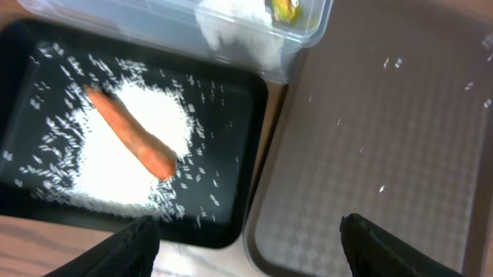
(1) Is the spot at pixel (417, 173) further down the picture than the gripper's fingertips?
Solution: no
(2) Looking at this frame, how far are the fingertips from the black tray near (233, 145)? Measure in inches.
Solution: 8.0
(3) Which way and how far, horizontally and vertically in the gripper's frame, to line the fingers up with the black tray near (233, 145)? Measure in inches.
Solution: left 0.7; down 2.5
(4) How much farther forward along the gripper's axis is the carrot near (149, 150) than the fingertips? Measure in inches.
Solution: 6.0
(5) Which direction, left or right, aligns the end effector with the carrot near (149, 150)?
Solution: left
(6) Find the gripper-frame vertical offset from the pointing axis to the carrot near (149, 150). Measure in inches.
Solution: down 2.0
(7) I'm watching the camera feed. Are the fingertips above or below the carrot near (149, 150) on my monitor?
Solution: below
